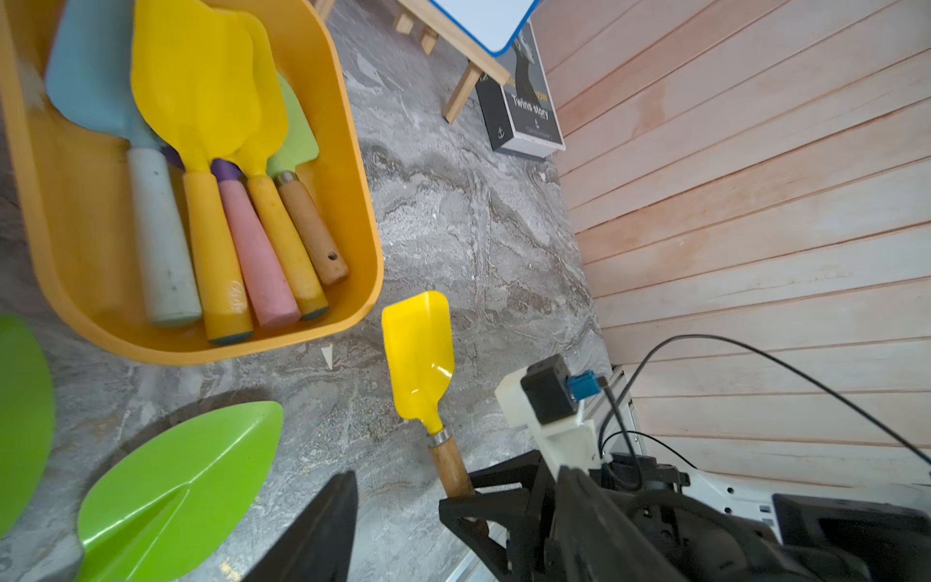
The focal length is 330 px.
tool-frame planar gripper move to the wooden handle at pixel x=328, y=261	9.7cm left and 0.0cm up
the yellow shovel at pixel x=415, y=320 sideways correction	3.2cm left
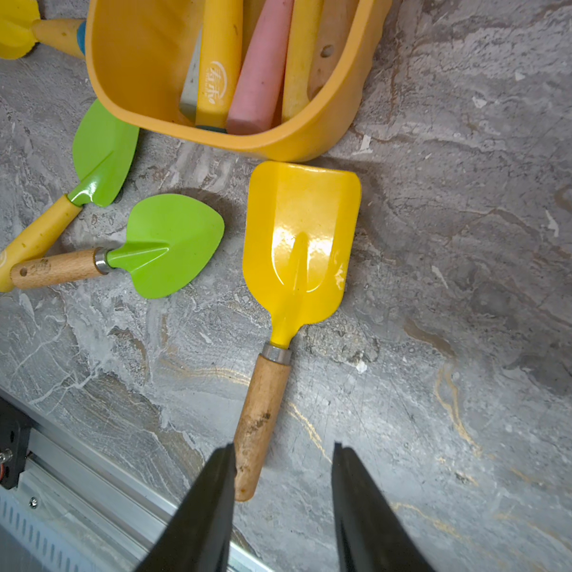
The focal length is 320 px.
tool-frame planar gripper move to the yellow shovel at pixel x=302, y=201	0.8cm right and 4.3cm up
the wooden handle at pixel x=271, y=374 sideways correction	1.0cm left
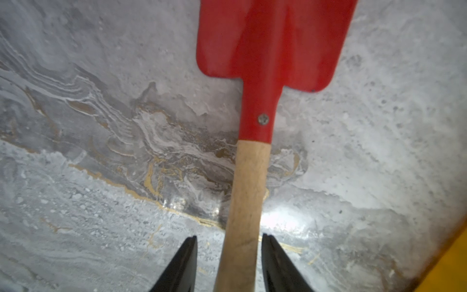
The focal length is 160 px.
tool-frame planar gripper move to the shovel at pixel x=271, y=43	1.9cm right and 9.5cm up
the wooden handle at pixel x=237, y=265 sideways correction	0.4cm right
